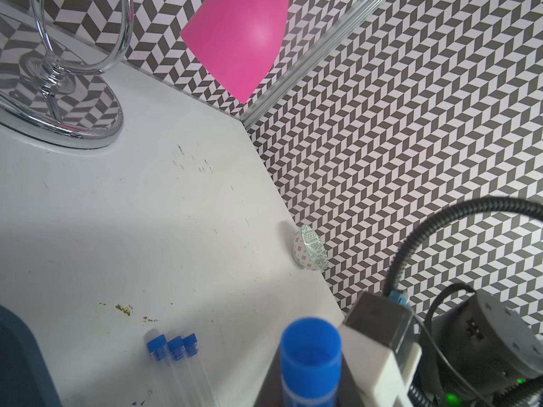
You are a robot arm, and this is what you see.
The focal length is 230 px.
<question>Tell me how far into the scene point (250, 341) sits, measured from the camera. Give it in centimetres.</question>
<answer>32.8</answer>
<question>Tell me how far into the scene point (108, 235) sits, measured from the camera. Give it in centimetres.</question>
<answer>26.5</answer>
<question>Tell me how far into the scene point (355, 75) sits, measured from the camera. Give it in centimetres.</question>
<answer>62.2</answer>
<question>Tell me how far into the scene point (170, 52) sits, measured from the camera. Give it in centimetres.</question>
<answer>47.5</answer>
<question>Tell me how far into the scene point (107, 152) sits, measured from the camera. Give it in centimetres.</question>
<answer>32.1</answer>
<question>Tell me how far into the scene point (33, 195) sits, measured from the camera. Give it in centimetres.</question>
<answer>23.8</answer>
